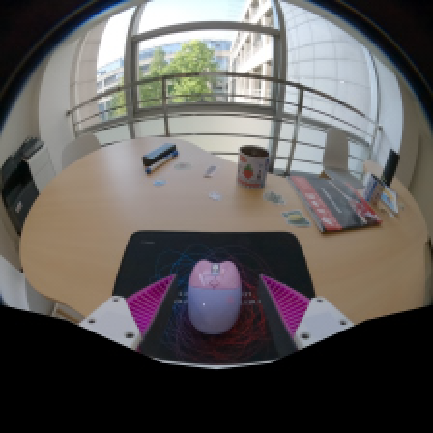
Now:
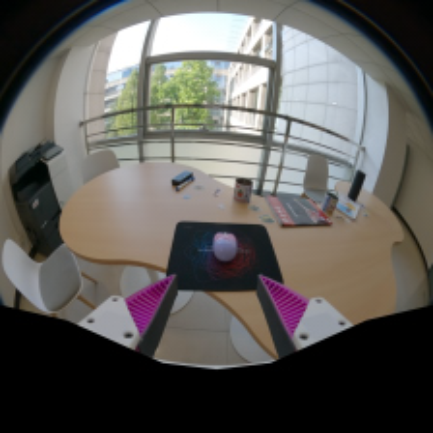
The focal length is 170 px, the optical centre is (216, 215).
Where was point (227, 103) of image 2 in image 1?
[227, 70]
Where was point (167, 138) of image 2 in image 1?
[160, 114]
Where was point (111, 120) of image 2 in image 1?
[97, 104]
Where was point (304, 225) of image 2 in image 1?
[352, 227]
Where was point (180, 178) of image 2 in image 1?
[156, 154]
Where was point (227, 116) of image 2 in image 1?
[228, 85]
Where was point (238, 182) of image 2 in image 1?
[245, 153]
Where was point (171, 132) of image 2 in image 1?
[163, 107]
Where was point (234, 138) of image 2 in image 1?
[239, 109]
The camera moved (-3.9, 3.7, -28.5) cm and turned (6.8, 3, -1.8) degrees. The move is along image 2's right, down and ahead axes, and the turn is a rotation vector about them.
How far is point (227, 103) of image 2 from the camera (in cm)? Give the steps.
In image 1: (227, 70)
Lens distortion: too large to triangulate
Estimated depth ≈ 155.9 cm
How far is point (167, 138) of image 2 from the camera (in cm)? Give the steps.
In image 1: (160, 114)
Lens distortion: too large to triangulate
Estimated depth ≈ 178.3 cm
